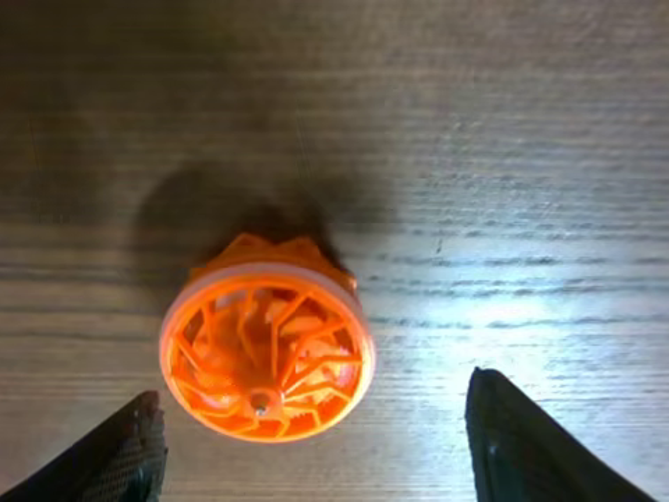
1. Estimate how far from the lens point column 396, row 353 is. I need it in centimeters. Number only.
13.5
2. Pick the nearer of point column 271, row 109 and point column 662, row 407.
point column 271, row 109
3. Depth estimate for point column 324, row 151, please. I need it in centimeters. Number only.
10.8
